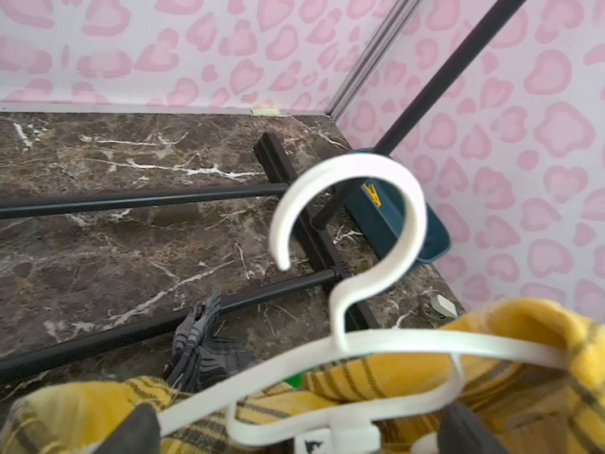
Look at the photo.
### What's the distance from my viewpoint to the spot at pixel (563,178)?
26 inches

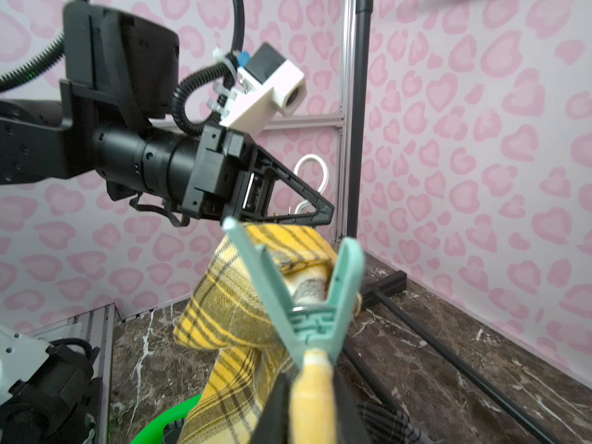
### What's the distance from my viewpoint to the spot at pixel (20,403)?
12 inches

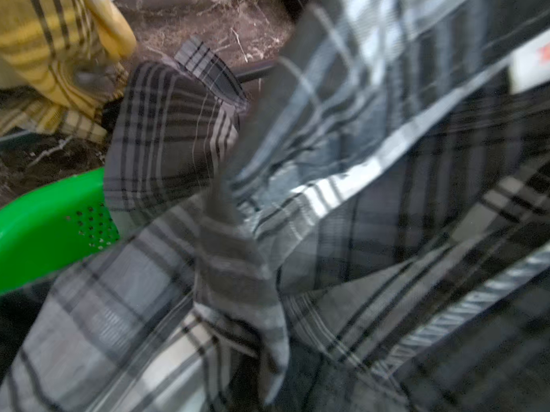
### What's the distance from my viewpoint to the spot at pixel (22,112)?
7 inches

